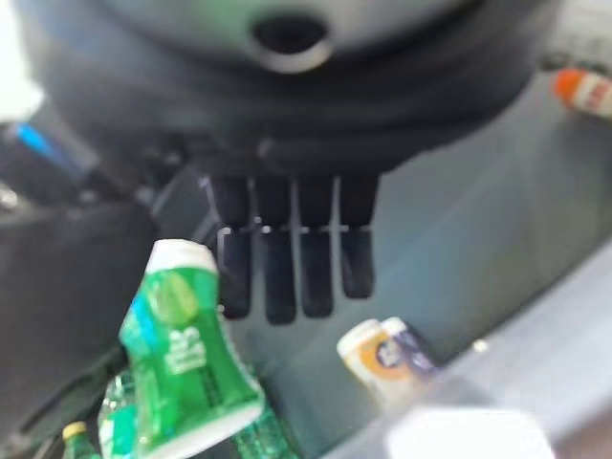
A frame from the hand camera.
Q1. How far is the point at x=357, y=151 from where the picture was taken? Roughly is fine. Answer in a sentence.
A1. The camera is 6 cm from the point at x=357, y=151.

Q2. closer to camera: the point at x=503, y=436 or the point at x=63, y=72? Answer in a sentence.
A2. The point at x=63, y=72 is nearer.

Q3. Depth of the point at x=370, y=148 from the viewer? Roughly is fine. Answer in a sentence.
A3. It's roughly 6 cm from the lens.

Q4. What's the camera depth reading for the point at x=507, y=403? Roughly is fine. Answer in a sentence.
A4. The depth is 8 cm.

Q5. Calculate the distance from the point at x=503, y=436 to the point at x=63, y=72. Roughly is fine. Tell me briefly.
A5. ~12 cm

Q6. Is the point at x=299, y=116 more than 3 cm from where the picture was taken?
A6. Yes.

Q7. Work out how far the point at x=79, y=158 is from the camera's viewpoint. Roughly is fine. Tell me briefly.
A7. Roughly 5 cm from the viewpoint.

